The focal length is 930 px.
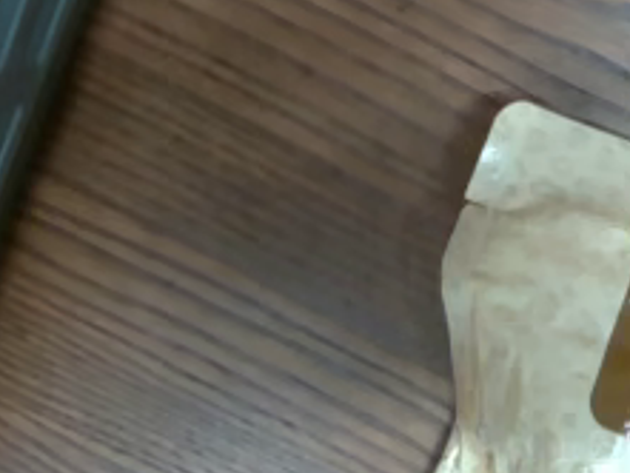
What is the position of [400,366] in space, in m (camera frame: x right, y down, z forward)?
(0.025, 0.036, 0.260)

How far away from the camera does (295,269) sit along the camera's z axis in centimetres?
26.2

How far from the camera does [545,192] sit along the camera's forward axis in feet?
0.711

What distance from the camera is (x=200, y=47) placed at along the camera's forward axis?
256 millimetres

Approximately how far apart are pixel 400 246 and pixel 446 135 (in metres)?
0.033

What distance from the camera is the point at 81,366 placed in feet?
0.919

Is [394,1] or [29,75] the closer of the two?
[29,75]

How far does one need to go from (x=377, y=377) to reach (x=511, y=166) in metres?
0.077

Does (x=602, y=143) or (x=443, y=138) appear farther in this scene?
(x=443, y=138)

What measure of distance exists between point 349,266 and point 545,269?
6.4 cm

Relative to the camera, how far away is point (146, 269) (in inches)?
10.66

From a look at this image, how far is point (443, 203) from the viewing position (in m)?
0.250

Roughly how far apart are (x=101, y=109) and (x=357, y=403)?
10.8 cm

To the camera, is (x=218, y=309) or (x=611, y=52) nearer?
(x=611, y=52)

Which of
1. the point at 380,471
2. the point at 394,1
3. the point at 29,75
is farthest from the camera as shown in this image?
the point at 380,471

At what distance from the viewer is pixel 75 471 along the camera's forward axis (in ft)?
0.942

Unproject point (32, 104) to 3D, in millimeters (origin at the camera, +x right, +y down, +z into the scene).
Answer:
(-64, -31, 225)

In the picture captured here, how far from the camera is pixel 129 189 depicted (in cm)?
26.7

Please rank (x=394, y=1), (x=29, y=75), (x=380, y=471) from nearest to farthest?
(x=29, y=75) → (x=394, y=1) → (x=380, y=471)

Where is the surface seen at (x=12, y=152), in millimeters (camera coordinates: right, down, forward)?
(-69, -20, 227)

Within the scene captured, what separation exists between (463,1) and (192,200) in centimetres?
9.2

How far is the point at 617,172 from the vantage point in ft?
0.704

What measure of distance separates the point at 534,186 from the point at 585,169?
0.013 meters
